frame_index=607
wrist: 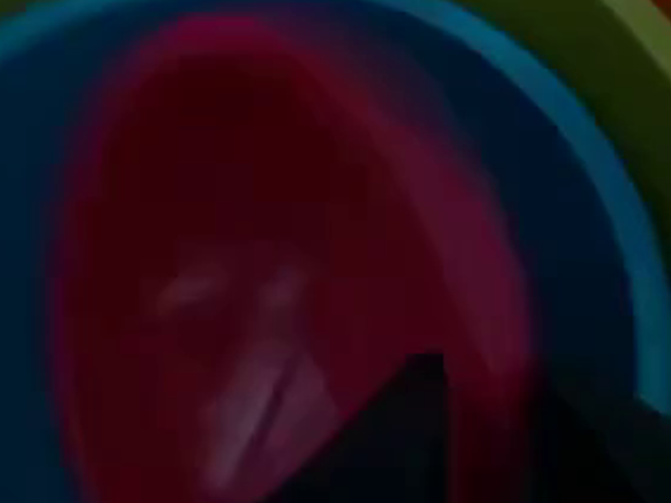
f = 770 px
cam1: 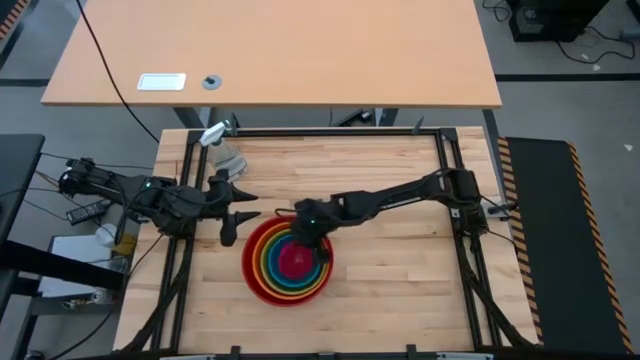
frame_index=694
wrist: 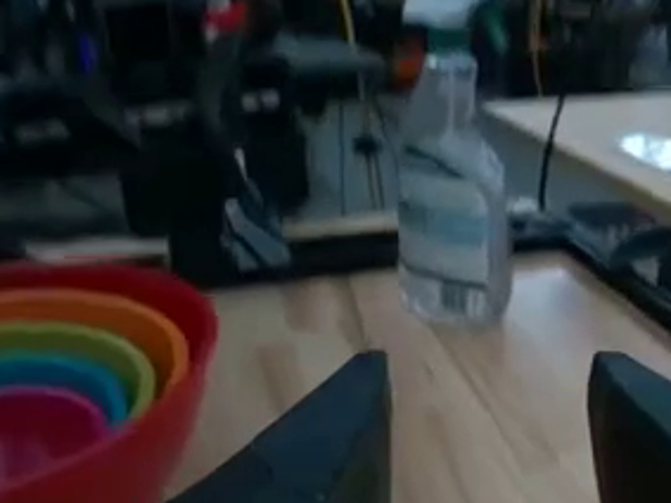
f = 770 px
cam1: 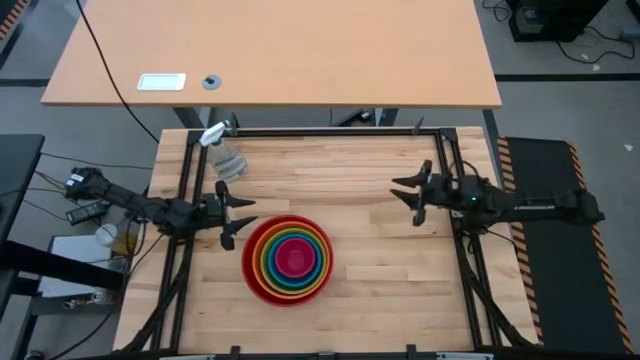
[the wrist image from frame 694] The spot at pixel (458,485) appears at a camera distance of 44.9 cm.
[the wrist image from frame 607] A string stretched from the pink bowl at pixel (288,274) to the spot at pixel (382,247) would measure 2.5 cm.
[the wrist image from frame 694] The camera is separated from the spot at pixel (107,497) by 33.0 cm.
